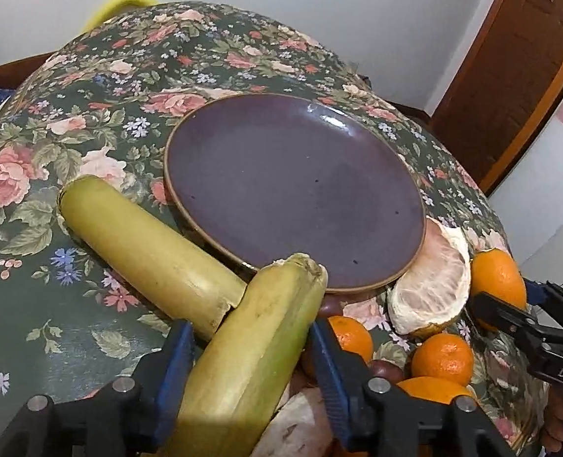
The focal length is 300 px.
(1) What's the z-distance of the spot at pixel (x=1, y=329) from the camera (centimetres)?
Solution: Estimated at 8.9 centimetres.
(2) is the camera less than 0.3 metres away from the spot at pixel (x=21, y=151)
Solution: yes
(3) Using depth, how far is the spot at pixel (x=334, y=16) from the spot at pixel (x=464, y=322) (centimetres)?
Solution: They're about 167.8 centimetres apart.
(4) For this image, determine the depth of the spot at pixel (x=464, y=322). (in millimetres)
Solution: Estimated at 183 millimetres.
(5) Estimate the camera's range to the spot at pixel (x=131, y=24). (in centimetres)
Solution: 41.9 centimetres or so.
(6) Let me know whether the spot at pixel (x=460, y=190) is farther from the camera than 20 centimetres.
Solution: yes
